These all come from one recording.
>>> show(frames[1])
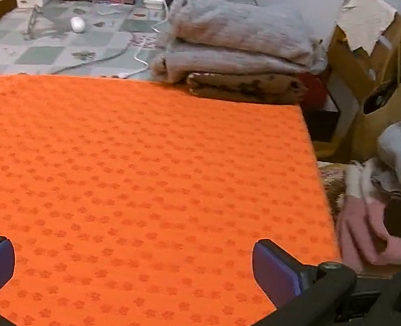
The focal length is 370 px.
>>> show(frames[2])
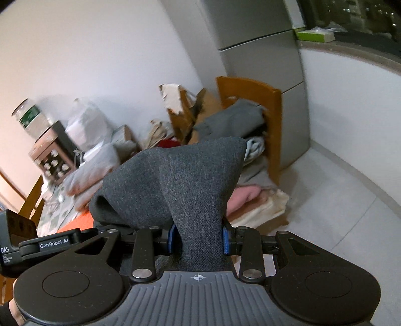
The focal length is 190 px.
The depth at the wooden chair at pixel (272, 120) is 61.3 centimeters.
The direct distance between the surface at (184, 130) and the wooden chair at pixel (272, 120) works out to 77.4 centimeters.
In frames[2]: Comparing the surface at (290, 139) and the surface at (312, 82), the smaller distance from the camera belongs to the surface at (312, 82).
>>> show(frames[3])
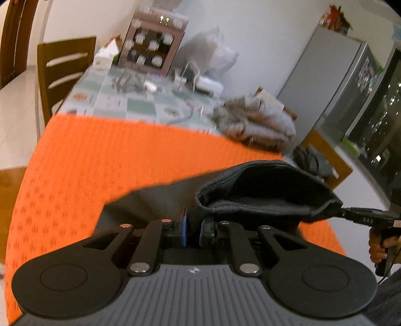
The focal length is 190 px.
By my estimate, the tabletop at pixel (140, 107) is 55.0 centimeters from the camera.
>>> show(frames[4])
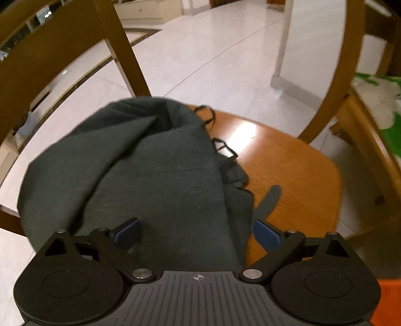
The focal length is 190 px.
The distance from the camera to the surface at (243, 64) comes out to 99.7 centimeters.
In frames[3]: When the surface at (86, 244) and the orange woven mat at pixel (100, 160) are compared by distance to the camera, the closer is the surface at (86, 244).
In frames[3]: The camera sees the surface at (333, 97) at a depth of 100.9 centimeters.
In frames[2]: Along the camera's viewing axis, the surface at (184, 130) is 128.7 centimeters out.
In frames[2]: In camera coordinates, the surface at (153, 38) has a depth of 103.1 centimeters.
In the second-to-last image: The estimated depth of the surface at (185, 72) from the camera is 86.8 centimeters.
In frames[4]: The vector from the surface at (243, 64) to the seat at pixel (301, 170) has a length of 104.3 centimeters.
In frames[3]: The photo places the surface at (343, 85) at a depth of 92.5 centimeters.
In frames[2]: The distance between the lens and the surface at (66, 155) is 99.3 centimeters.
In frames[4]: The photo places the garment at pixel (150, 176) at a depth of 18.7 centimeters.
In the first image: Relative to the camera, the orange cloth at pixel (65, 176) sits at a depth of 48.7 centimeters.
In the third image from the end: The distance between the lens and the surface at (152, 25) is 96.8 centimeters.
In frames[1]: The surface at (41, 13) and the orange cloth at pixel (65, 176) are 75.8 centimeters apart.
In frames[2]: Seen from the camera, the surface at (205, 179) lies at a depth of 11.9 centimeters.
